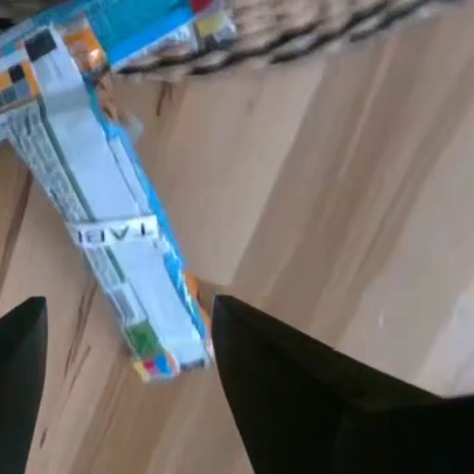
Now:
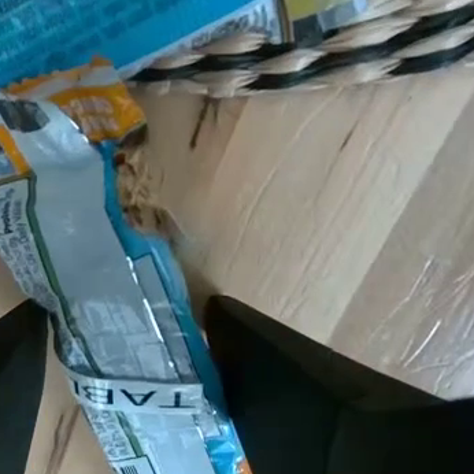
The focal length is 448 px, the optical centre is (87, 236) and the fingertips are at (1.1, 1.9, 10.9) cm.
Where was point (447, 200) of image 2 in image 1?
[316, 139]
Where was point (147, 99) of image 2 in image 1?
[128, 86]
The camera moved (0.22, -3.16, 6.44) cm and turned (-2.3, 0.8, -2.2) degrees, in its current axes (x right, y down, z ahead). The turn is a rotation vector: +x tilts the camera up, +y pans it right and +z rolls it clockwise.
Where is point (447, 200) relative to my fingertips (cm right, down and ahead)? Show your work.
Match in image 1: (316, 139)
Lens distortion: small
With the camera's turn undone = (316, 139) rotated by (2.3, -0.8, 2.2) degrees = (314, 130)
Disparity in x = 314 - 447 = -133 px
Pixels from centre = 314 - 87 = 227 px
Depth = (focal length * move right - pixels from centre * move ahead) / disparity = (448 * 0.22 - 227 * 6.44) / (-133) = (98.56 - 1461.88) / (-133) = -1363.32 / (-133) = 10.3 cm
Right of the camera = (x - centre x) * depth / focal length = (447 - 87) * 10.3 / 448 = 8.3 cm
Down from the camera = (y - centre y) * depth / focal length = (200 - 236) * 10.3 / 448 = -0.8 cm
From the fingertips = (right, down, depth) - fingertips = (8.3, -0.8, 10.3) - (1.1, 1.9, 10.9) = (7.2, -2.7, -0.6) cm
Between the fingers? no
